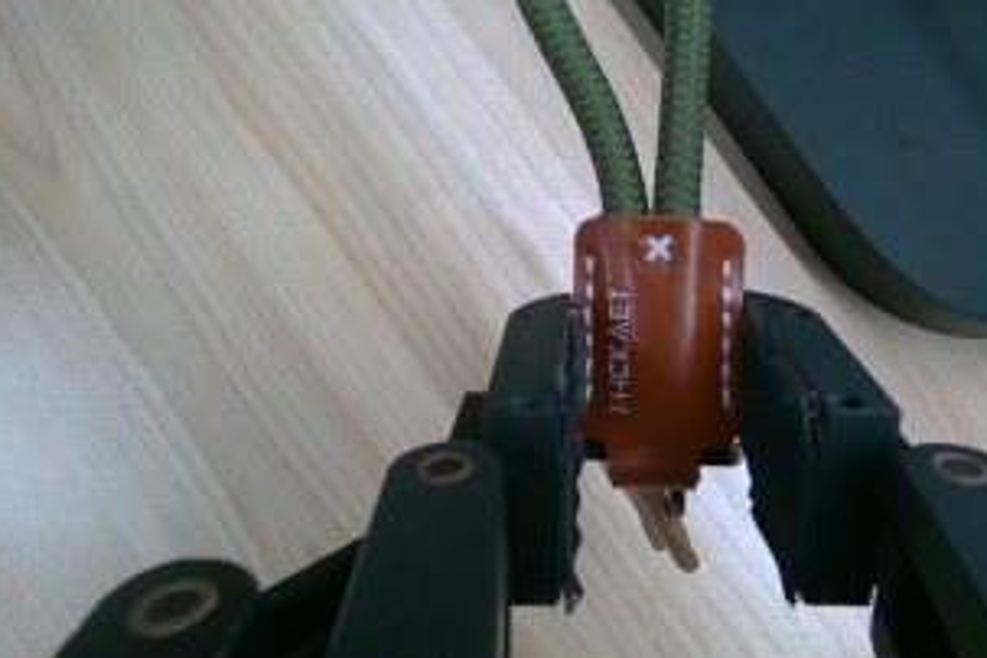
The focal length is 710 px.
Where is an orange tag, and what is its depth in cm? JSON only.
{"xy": [659, 265], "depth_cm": 9.2}
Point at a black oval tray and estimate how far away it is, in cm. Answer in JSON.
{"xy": [975, 86], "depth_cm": 25.5}
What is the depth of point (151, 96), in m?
0.219
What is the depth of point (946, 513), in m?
0.063
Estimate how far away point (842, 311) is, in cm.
23.7
